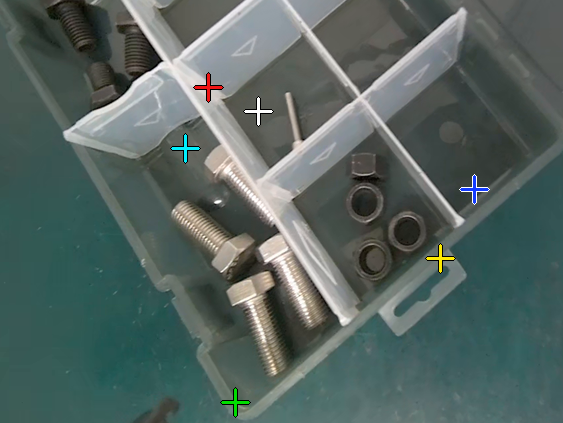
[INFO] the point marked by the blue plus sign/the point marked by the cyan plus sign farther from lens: point marked by the cyan plus sign
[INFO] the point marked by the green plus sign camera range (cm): 22.0
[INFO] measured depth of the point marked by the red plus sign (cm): 26.8
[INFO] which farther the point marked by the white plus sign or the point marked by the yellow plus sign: point marked by the white plus sign
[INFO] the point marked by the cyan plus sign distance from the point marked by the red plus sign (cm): 4.3
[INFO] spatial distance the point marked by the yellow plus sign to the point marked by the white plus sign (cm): 14.2
